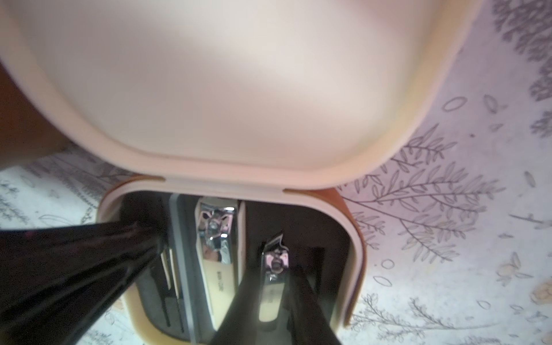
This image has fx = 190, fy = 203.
**How far must the end effector travel sideways and vertically to aim directly at the small clipper at (274, 261)? Roughly is fine.**
0 mm right; 15 mm up.

